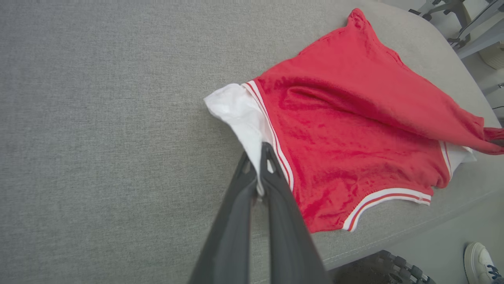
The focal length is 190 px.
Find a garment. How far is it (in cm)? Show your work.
Pixel: (363, 127)
Endpoints: (307, 47), (409, 200)
Apparent size = √((409 − 307)² + (200 − 47)²) = 184 px
Actual size ≈ 23.5 cm
Depth = focal length × actual size ÷ apparent size = 190 × 23.5 ÷ 184 = 24.3 cm
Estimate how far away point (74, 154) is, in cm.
14.7
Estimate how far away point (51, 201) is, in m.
0.135
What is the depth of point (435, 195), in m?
0.264
